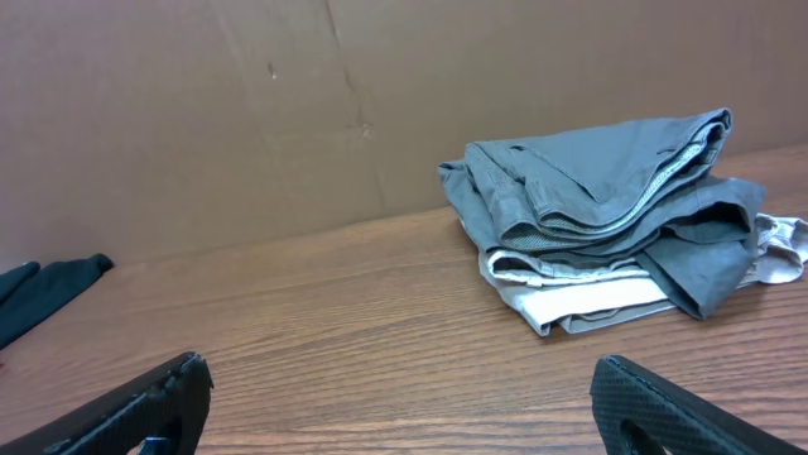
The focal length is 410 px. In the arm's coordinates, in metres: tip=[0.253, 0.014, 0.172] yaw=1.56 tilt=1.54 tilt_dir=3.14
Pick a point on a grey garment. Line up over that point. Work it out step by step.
Grey garment: pixel (546, 188)
Spot straight below the gripper: below the image
Offset right in the image ~ 0.112 m
Offset up in the image ~ 0.277 m
Image right, in the arm's axes = (cos(yaw), sin(yaw)) = (cos(1.56), sin(1.56)) = (0.011, 1.000)
Image up, in the arm's axes = (-sin(yaw), cos(yaw)) = (-1.000, 0.011)
Move = offset right * image right + offset up * image up = 0.112 * (0.011, 1.000) + 0.277 * (-1.000, 0.011) = (-0.276, 0.115) m
Goal = tip + move = (0.253, 0.014) + (-0.276, 0.115) = (-0.023, 0.129) m
Distance to move = sqrt((-0.276)**2 + 0.115**2) = 0.299 m
Lined up already (within 0.02 m)? 0.299 >= 0.02, so no
